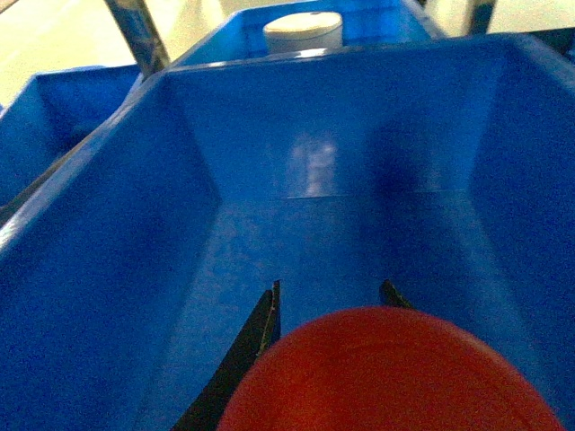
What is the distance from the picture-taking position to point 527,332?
289mm

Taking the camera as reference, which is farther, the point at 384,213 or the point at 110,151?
the point at 384,213

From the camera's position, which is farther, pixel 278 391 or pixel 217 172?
pixel 217 172

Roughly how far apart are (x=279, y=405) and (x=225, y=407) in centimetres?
1.3

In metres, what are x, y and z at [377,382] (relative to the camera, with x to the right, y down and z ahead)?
(0.015, 0.029, 0.066)

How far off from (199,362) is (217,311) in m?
0.052

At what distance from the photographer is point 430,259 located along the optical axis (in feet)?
1.177

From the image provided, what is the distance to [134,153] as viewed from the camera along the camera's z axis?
306 millimetres

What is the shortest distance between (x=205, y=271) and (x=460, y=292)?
0.253 metres

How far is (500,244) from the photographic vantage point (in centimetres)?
33.3

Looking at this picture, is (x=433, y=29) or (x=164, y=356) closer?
(x=164, y=356)

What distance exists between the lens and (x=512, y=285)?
31.4cm

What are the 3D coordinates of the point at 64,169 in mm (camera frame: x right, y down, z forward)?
(-154, -37, 241)

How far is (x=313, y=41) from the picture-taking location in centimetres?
63.7

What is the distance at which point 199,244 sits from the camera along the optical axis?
407mm

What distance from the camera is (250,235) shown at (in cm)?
41.7

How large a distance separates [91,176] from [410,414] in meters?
0.259

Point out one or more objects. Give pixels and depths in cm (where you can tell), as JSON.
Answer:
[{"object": "white round lid", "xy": [303, 30], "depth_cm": 62.7}, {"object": "red button", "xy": [395, 378]}, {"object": "deep blue crate", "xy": [109, 233]}]
